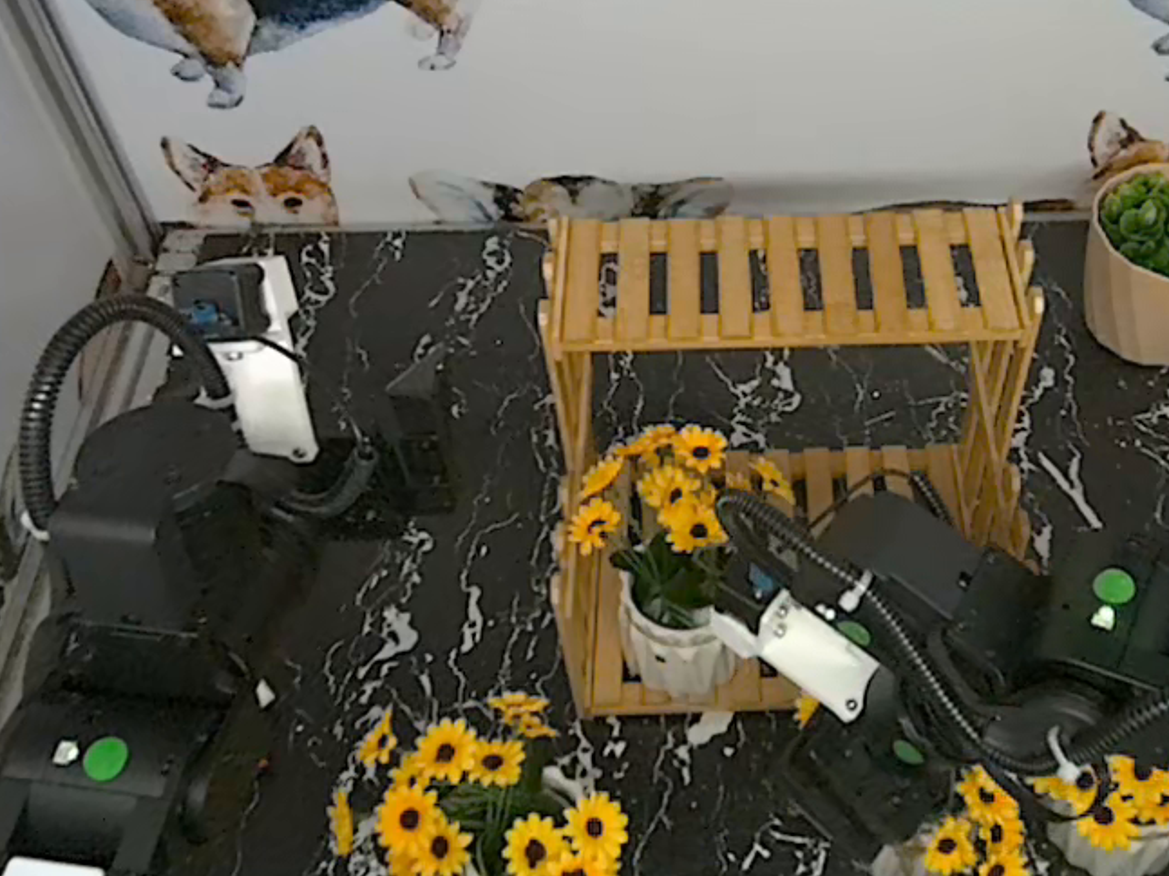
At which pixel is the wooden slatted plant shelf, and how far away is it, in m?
(903, 279), 0.822 m
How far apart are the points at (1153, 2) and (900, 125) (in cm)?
23.7
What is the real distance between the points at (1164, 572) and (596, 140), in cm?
80.6
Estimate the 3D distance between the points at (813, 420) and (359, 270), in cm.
43.4
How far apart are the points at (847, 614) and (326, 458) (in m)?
0.241
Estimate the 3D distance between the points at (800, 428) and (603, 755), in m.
0.313
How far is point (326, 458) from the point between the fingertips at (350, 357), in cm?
10.6
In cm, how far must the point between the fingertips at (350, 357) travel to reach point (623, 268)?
19.0
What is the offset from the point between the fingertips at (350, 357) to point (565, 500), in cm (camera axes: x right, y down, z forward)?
9.2, 9.3, 16.1
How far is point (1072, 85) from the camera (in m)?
1.180
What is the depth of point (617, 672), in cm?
93.6
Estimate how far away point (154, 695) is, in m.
0.520
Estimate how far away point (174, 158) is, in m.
1.212
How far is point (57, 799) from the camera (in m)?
0.474
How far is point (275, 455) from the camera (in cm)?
60.1
